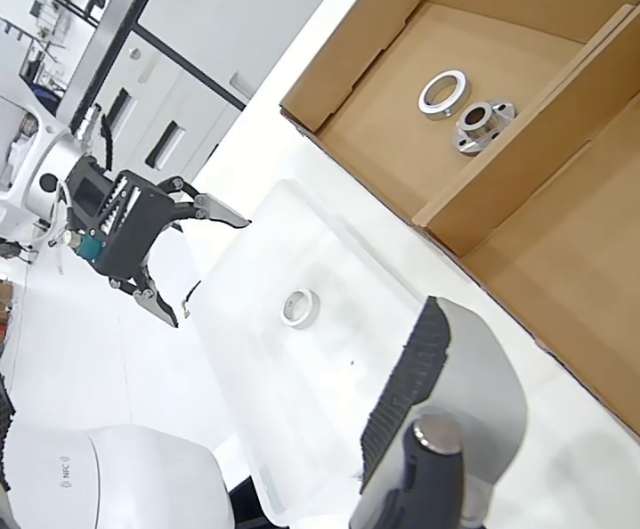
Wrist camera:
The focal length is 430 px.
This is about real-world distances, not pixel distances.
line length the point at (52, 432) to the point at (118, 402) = 1970 mm
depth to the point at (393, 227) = 490 mm
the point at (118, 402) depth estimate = 2151 mm
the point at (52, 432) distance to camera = 447 mm
